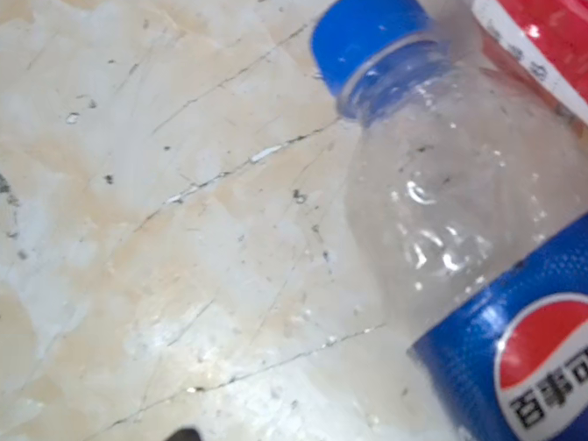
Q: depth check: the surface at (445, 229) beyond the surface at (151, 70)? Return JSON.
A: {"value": false}
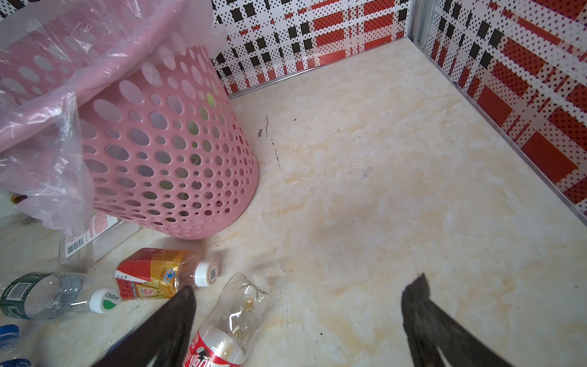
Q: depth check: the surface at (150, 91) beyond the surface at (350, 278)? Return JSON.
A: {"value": false}
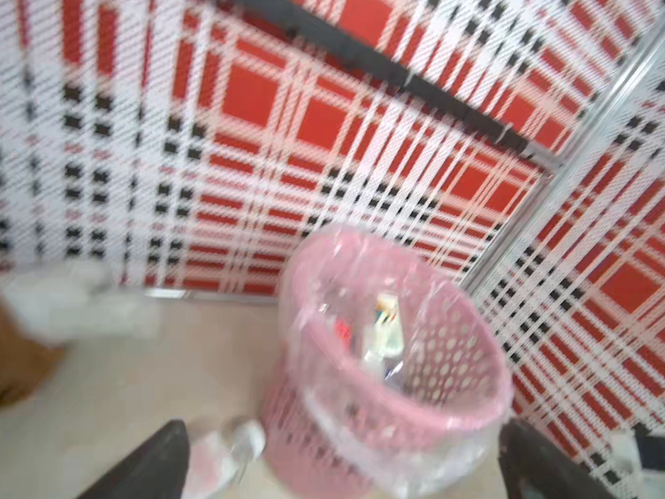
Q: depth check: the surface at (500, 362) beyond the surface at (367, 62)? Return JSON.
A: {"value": false}
